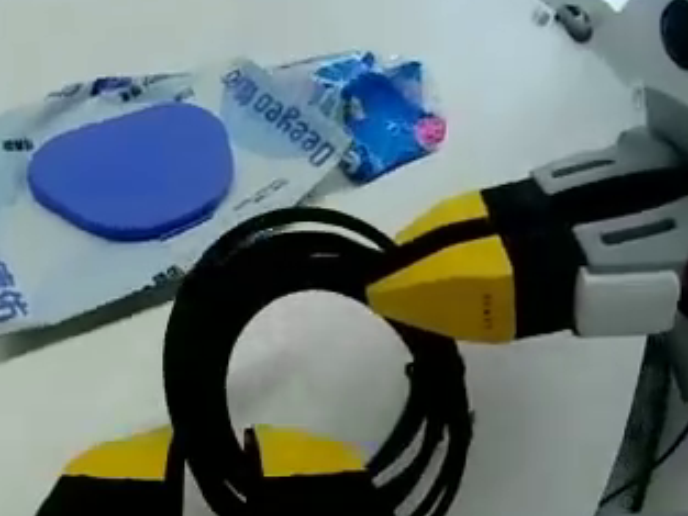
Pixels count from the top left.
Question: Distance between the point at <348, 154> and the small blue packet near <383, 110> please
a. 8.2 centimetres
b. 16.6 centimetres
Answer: a. 8.2 centimetres

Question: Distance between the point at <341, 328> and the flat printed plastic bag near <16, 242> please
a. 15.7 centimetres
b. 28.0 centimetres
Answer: a. 15.7 centimetres

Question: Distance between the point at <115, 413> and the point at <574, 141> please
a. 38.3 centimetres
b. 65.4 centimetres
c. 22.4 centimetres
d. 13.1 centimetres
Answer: b. 65.4 centimetres

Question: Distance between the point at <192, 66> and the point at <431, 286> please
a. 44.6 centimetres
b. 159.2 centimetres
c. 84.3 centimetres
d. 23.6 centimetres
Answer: d. 23.6 centimetres

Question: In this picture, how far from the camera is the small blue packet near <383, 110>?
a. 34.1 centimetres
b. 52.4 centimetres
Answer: a. 34.1 centimetres

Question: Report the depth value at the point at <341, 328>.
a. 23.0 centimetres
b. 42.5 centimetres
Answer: a. 23.0 centimetres

